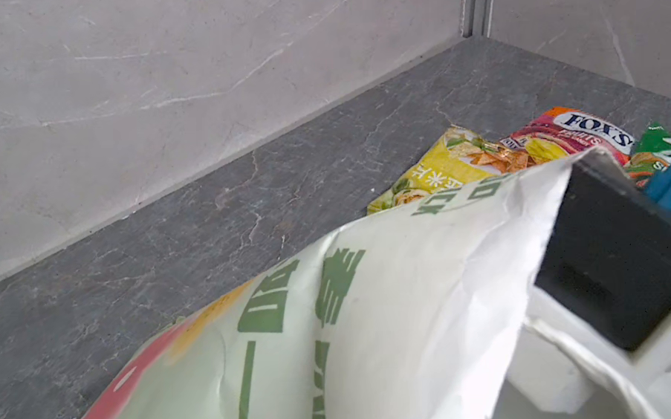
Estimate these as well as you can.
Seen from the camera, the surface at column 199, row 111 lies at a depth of 59.5 cm.
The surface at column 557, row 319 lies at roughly 9.8 cm from the camera.
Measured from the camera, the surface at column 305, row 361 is 11.6 cm away.
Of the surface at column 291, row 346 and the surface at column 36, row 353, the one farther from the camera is the surface at column 36, row 353.
